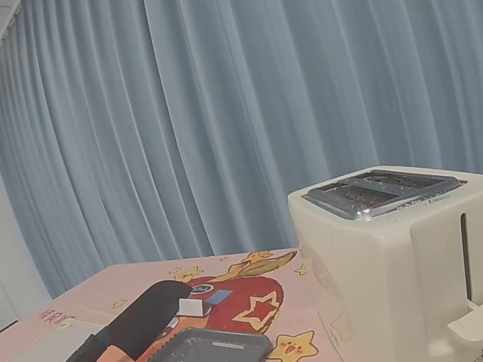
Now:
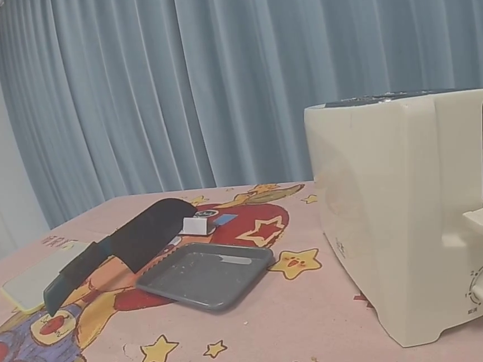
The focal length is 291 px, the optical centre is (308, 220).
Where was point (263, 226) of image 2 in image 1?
[259, 304]
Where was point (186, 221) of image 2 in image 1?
[182, 302]
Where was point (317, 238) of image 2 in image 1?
[312, 318]
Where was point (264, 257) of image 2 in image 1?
[261, 344]
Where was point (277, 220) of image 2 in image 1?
[272, 296]
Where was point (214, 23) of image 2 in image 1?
[196, 86]
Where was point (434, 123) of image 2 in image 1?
[411, 253]
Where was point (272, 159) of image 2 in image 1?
[264, 217]
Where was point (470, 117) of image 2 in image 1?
[448, 232]
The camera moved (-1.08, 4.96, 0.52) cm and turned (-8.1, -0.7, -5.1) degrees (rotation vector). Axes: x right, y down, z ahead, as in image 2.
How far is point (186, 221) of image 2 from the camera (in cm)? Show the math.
In image 1: (182, 302)
Lens distortion: too large to triangulate
Estimated depth ≈ 45.3 cm
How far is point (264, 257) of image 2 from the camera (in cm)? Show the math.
In image 1: (261, 344)
Lens distortion: too large to triangulate
Estimated depth ≈ 33.2 cm
